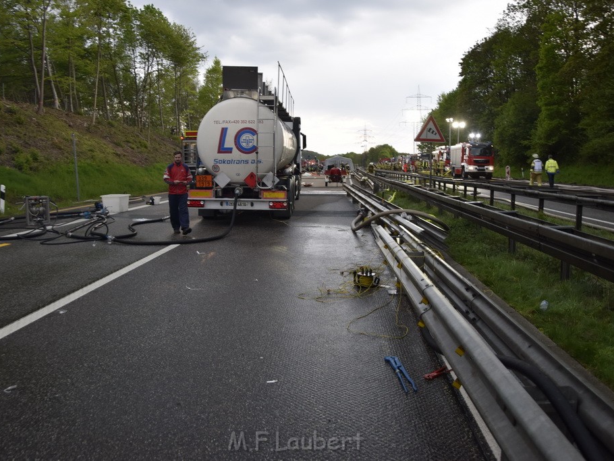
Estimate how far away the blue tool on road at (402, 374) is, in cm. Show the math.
Opposite edges: (391, 356), (414, 391)
Real span ≈ 32.8 cm
Apparent span = √((414 - 391)² + (391 - 356)²) = 42 px
Focal length ≈ 500 px
Depth = focal length · real span / apparent span = 500 · 32.8 / 42 = 390.5 cm
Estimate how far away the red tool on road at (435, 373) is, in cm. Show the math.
Opposite edges: (424, 379), (448, 368)
Real span ≈ 20.0 cm
Apparent span = √((448 - 424)² + (379 - 368)²) = 26 px
Depth = focal length · real span / apparent span = 500 · 20.0 / 26 = 384.6 cm
